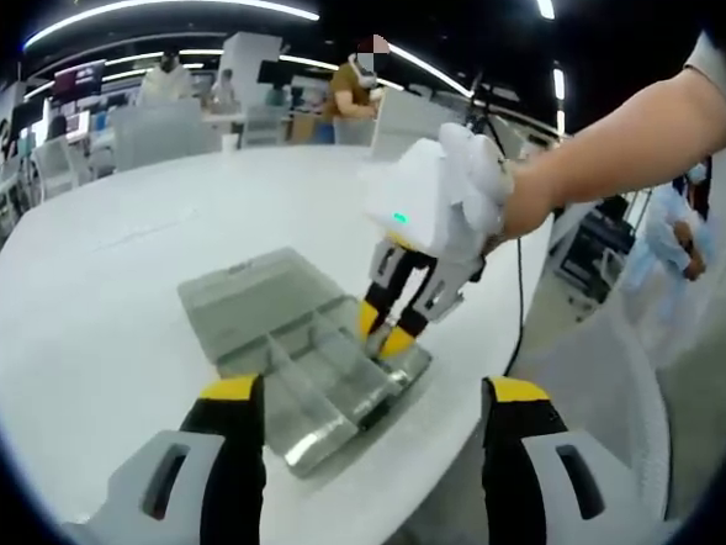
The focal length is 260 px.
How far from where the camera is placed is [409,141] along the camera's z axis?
1.280 metres

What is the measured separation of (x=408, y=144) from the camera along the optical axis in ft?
4.213

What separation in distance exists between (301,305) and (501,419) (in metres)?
0.246

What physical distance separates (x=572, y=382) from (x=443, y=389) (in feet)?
0.473

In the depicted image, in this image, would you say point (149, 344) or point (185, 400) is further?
point (149, 344)

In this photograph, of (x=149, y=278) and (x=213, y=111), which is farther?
(x=213, y=111)

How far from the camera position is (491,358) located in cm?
30.6

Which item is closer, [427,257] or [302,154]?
[427,257]

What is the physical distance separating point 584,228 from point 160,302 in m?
3.379

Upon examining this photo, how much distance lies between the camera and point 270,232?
1.488 ft

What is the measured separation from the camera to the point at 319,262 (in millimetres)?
408

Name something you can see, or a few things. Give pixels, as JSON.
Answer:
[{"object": "box", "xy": [333, 433]}, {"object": "cable", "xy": [520, 302]}]

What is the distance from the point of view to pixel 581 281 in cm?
226.5

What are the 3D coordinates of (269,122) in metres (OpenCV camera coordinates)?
(-1.074, -1.693, 2.487)

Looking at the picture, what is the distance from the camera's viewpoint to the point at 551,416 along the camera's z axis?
0.213ft

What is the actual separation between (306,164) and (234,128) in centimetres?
221.7

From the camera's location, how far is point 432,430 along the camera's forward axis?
216mm

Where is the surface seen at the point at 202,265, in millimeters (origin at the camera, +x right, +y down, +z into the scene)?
(-240, -9, 340)
